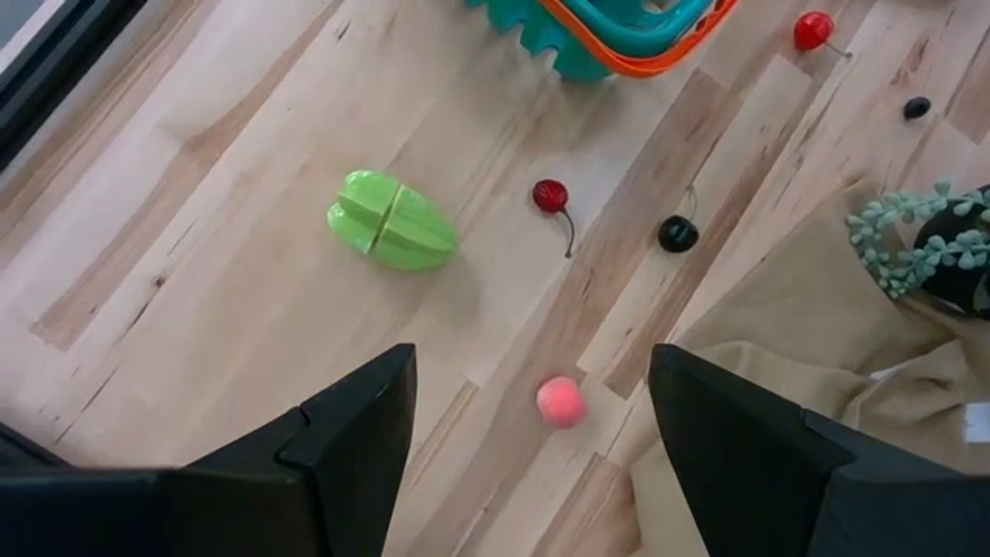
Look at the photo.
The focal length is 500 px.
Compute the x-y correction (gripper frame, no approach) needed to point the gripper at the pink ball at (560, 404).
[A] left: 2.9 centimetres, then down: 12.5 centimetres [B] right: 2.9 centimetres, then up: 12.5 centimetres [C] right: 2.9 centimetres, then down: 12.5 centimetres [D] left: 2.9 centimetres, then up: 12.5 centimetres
[C] right: 2.9 centimetres, then down: 12.5 centimetres

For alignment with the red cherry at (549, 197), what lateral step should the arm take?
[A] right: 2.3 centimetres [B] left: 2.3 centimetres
[A] right: 2.3 centimetres

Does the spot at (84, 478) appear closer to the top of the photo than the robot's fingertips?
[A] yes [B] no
[B] no

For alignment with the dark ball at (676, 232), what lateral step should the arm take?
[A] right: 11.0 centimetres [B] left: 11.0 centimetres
[A] right: 11.0 centimetres

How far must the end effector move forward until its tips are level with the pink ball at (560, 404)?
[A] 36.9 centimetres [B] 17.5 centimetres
[B] 17.5 centimetres

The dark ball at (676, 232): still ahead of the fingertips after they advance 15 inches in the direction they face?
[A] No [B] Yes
[A] No

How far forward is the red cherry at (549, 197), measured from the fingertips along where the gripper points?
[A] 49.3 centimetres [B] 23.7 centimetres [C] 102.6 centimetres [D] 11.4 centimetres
[B] 23.7 centimetres

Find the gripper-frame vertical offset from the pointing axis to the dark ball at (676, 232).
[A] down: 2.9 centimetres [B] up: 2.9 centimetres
[A] down: 2.9 centimetres

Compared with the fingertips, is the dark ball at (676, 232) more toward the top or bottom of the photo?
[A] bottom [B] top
[B] top

